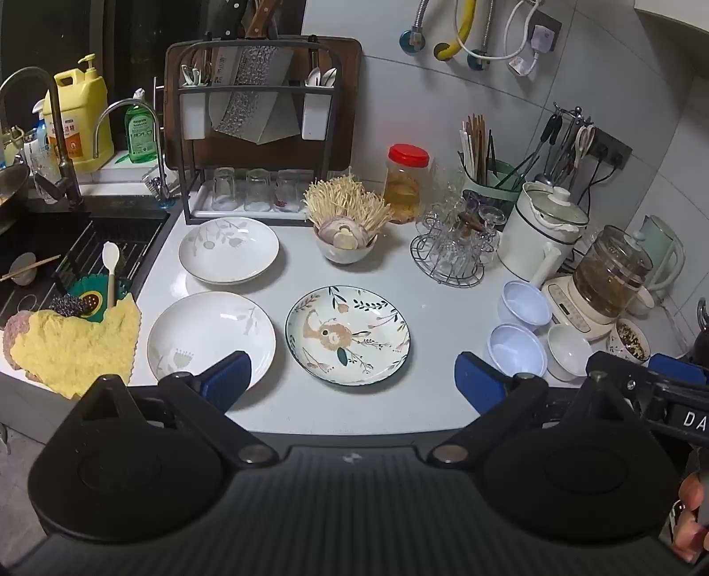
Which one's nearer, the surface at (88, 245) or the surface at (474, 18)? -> the surface at (474, 18)
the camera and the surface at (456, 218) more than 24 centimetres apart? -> yes
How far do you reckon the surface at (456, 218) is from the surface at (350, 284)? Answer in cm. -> 23.5 centimetres
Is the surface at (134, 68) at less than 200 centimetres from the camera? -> yes
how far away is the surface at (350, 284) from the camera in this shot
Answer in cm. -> 59.1 centimetres
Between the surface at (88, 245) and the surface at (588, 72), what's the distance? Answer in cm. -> 133.7 centimetres
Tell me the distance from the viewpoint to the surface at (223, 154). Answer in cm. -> 63.0 centimetres
